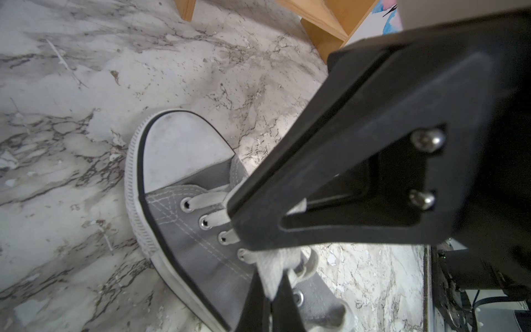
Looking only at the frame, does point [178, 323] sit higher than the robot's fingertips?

No.

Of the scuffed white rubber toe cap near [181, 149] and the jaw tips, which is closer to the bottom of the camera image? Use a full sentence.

The jaw tips are nearer the bottom of the camera image than the scuffed white rubber toe cap near [181, 149].

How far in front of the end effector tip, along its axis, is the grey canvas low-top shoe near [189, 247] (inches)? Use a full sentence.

The remaining forward travel before the fingers are even with the grey canvas low-top shoe near [189, 247] is 0.9 in.

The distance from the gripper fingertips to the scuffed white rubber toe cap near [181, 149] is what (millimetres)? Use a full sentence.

The Euclidean distance from the gripper fingertips to the scuffed white rubber toe cap near [181, 149] is 92 mm.

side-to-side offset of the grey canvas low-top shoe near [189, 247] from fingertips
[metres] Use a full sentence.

To be in line with the grey canvas low-top shoe near [189, 247], the fingertips should slide 0.050 m to the left.

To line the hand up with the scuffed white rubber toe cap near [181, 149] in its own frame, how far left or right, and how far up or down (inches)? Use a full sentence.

To line the gripper up with the scuffed white rubber toe cap near [181, 149] in its own frame, it should move 2.3 in to the left and 1.6 in up.

